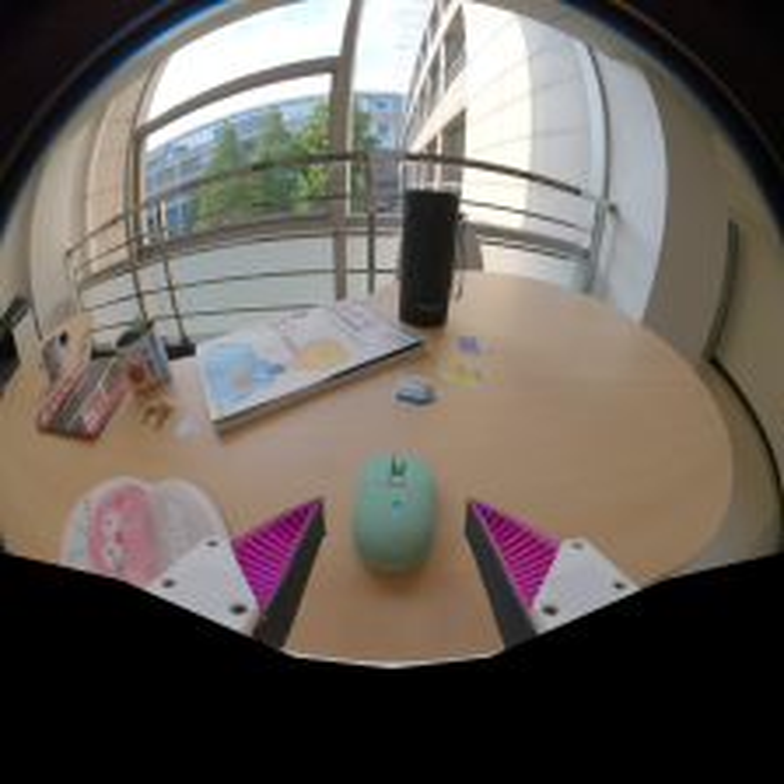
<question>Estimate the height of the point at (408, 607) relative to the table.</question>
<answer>Approximately 0 mm.</answer>
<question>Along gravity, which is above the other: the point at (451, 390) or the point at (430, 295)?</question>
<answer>The point at (430, 295).</answer>
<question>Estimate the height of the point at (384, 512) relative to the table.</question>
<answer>Approximately 34 mm.</answer>
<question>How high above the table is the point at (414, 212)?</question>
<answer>Approximately 175 mm.</answer>
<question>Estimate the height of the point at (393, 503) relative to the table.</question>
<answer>Approximately 35 mm.</answer>
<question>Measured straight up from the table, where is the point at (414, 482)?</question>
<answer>Approximately 33 mm.</answer>
